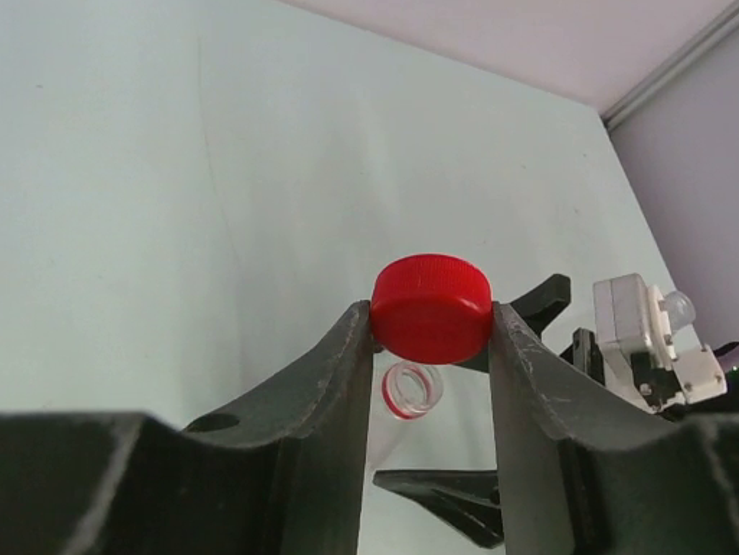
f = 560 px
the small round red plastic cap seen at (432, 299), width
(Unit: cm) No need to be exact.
3 cm
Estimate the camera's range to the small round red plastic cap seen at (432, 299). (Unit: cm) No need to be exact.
13 cm
